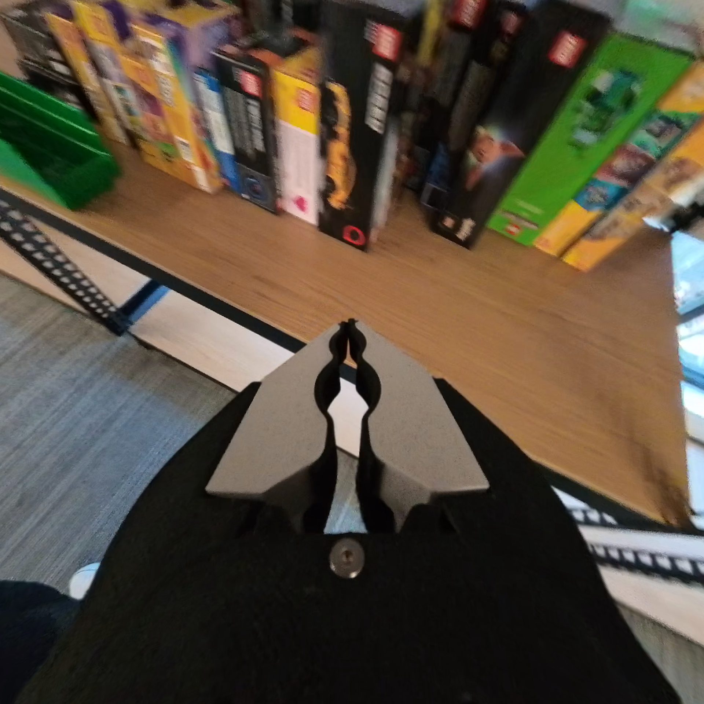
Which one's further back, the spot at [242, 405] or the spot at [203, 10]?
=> spot at [203, 10]
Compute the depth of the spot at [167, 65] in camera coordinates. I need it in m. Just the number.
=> 0.355
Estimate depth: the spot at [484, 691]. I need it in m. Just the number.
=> 0.038
